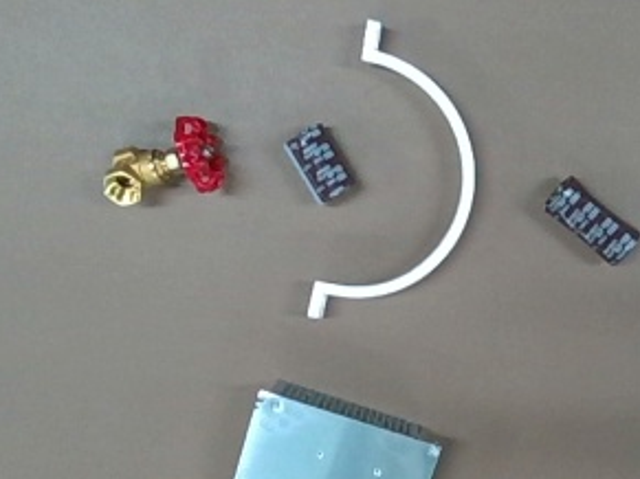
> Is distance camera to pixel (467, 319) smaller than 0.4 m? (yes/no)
no
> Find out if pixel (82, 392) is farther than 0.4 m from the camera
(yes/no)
yes
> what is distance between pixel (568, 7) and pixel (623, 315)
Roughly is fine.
Estimated: 0.21 m.
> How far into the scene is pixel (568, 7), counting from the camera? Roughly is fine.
Somewhere near 0.57 m.
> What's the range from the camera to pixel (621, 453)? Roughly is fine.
Its depth is about 0.59 m.
